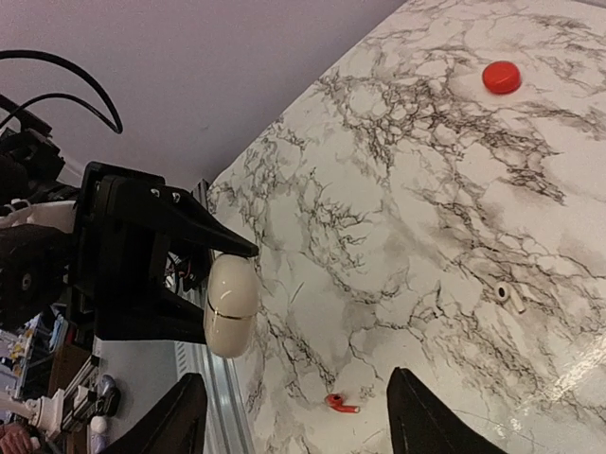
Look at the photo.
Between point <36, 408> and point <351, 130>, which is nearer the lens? point <351, 130>
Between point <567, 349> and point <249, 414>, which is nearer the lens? point <567, 349>
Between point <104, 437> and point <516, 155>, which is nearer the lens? point <516, 155>
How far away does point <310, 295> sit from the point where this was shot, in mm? about 359 millimetres
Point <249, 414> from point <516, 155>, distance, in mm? about 392 millimetres
